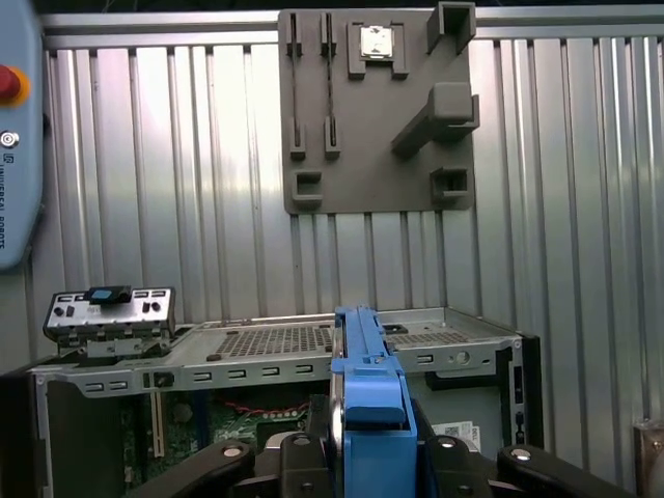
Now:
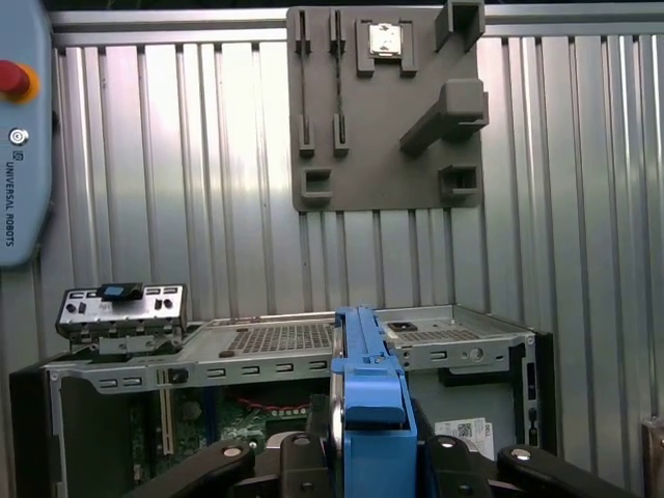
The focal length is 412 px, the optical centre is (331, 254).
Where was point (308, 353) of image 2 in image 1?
[296, 356]
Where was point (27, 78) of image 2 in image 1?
[18, 81]
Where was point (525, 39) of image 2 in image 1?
[517, 42]
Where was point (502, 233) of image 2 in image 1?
[494, 236]
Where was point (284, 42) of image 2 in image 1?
[276, 44]
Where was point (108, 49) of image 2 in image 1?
[99, 51]
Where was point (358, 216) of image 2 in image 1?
[350, 218]
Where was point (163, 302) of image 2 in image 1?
[151, 305]
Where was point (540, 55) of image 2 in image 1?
[532, 57]
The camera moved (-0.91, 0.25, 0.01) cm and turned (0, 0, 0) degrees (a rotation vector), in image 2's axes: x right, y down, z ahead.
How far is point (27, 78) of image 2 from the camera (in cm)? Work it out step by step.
Match in image 1: (18, 81)
Lens distortion: small
Without the rotation = (18, 81) rotated by (0, 0, 0) degrees = (18, 81)
Disparity in x = 18 - 27 = -9 px, too small to triangulate
Depth by eye: about 38.3 cm
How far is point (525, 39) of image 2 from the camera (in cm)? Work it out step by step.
Match in image 1: (517, 42)
Lens distortion: small
Without the rotation = (517, 42) rotated by (0, 0, 0) degrees = (517, 42)
Disparity in x = 517 - 525 = -8 px, too small to triangulate
Depth by eye: about 46.2 cm
